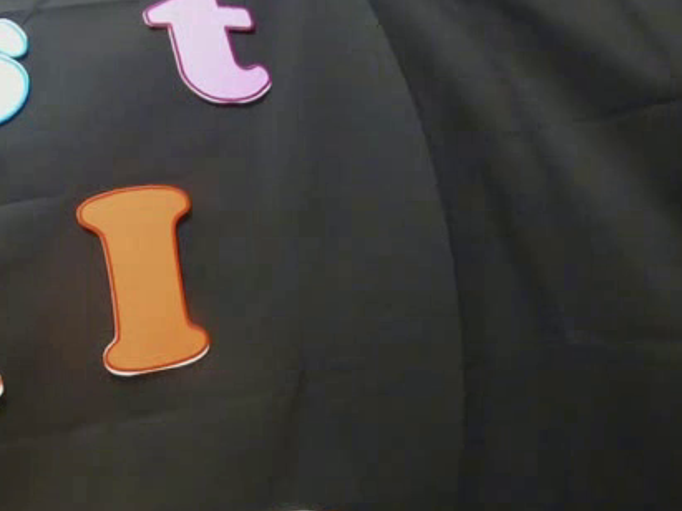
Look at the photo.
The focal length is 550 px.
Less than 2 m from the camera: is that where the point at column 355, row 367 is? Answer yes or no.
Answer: Yes.
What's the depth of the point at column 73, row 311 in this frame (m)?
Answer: Maybe 0.684 m.
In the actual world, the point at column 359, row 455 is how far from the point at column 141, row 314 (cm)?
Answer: I'd say 47.3 cm.
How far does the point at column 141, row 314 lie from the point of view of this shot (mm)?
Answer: 729 mm or so.
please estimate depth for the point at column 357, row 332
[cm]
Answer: The depth is 90.4 cm.
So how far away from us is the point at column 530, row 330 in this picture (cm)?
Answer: It's 87.6 cm away.
